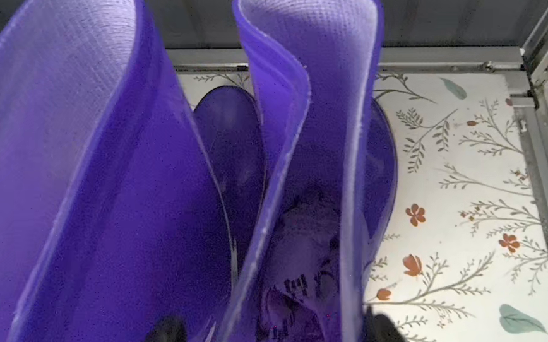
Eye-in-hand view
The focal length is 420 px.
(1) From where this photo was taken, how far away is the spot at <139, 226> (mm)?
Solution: 148 millimetres.
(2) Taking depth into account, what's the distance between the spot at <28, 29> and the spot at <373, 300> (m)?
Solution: 0.302 metres.
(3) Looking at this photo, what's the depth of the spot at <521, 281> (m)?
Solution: 0.347 metres.
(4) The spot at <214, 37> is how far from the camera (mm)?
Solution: 466 millimetres.
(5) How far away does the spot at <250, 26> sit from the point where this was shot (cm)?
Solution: 13.9 centimetres.
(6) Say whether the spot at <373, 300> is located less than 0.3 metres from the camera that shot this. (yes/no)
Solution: No.
